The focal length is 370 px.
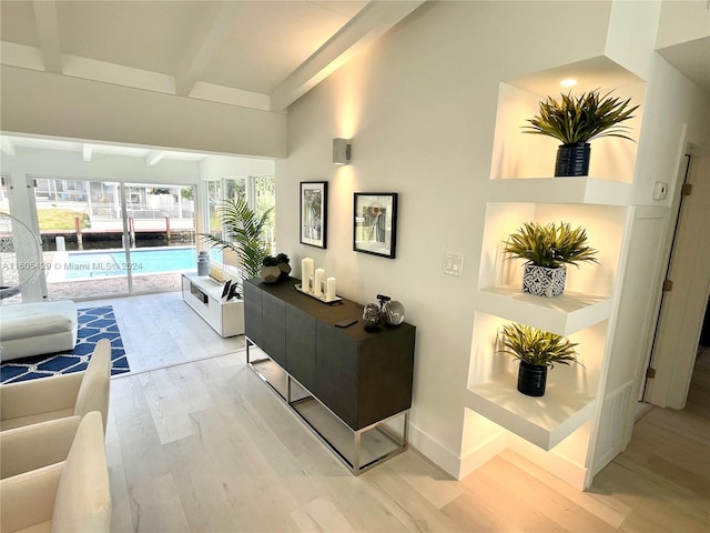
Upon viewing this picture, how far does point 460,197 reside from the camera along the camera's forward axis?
2.17 meters

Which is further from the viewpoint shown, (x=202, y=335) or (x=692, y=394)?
(x=202, y=335)

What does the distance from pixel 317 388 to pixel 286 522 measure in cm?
83

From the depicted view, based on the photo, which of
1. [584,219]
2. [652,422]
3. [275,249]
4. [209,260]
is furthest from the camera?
[209,260]

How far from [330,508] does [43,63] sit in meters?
3.59

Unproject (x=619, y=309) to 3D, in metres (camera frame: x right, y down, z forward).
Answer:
(1.55, 0.25, 2.16)

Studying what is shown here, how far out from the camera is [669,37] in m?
1.80

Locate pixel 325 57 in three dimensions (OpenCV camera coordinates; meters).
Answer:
(-0.22, -1.58, 2.77)

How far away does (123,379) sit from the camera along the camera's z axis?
3539 mm

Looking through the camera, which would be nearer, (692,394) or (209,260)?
(692,394)

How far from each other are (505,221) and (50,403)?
294 centimetres

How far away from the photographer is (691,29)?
1.73m

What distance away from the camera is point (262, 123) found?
3699mm

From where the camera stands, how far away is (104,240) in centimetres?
632

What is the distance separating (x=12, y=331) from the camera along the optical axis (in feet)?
12.5

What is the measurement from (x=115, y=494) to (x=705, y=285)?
4.48m

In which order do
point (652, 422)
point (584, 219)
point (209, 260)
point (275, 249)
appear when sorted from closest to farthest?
point (584, 219)
point (652, 422)
point (275, 249)
point (209, 260)

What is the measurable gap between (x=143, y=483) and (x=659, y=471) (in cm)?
334

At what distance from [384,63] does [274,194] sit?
240cm

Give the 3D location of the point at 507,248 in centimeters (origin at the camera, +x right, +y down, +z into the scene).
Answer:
(92, -11, 221)

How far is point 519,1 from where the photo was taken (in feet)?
6.05

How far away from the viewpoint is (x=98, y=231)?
623 cm

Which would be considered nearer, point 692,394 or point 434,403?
point 434,403
